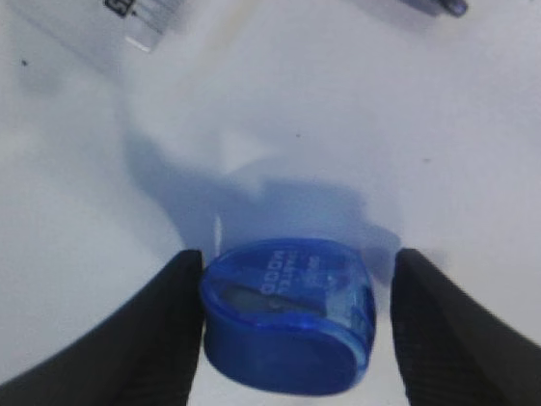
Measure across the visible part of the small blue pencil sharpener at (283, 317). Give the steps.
Real size ≈ 3.5 cm
Endpoints: (206, 317), (374, 317)
Apparent size = 374 − 206 = 168 px
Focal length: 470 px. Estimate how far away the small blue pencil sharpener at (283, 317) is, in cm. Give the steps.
Distance = focal length × real size / apparent size = 470 × 3.5 / 168 = 9.8 cm
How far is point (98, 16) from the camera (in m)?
0.11
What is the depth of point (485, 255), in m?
0.12
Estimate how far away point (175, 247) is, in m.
0.13
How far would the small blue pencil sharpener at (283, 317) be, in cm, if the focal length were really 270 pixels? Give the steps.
Distance = focal length × real size / apparent size = 270 × 3.5 / 168 = 5.6 cm
